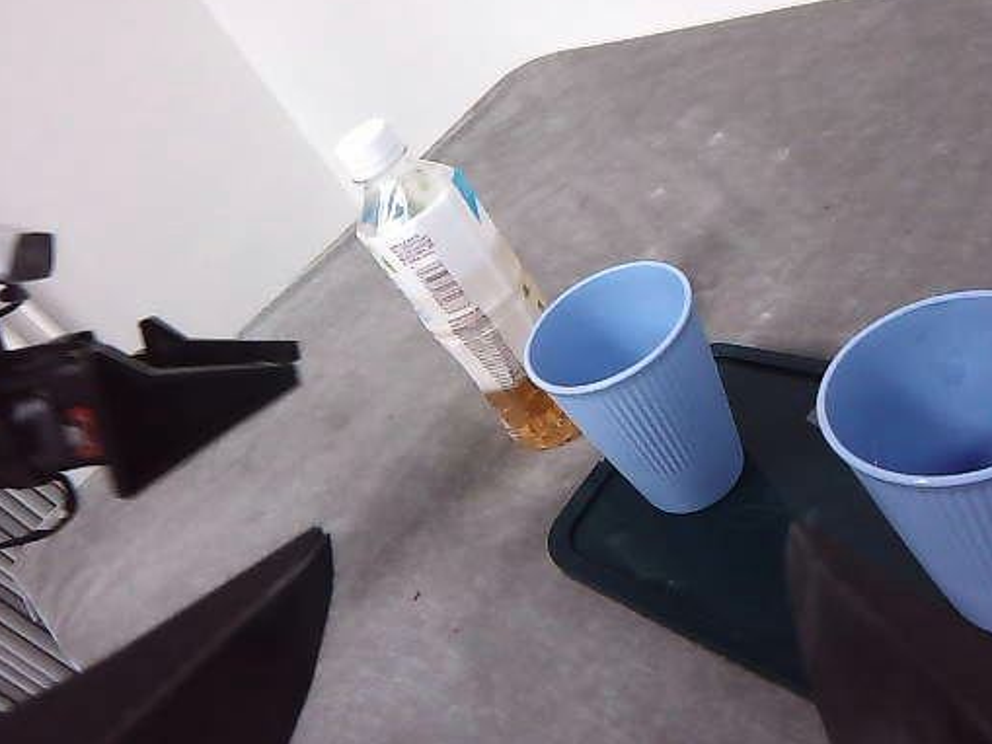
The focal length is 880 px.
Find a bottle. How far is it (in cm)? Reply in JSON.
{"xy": [427, 228], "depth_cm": 40.5}
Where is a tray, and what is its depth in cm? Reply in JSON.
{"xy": [704, 571], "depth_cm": 38.9}
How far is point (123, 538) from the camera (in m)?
0.671
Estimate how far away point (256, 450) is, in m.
0.666
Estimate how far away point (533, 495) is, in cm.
48.1
